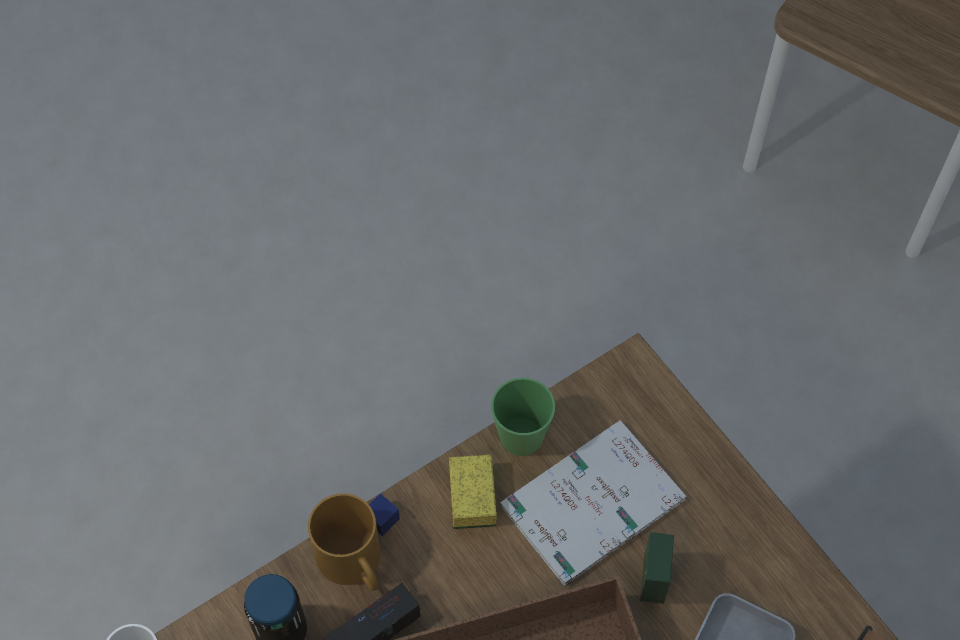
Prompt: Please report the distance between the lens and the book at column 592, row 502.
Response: 2.07 m.

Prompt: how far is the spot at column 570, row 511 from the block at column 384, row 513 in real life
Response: 0.25 m.

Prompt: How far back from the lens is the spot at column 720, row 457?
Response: 2.11 m.

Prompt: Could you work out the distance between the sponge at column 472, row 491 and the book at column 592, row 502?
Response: 0.16 m.

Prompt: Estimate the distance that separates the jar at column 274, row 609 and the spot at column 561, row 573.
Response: 0.39 m.

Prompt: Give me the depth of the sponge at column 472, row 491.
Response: 2.04 m.

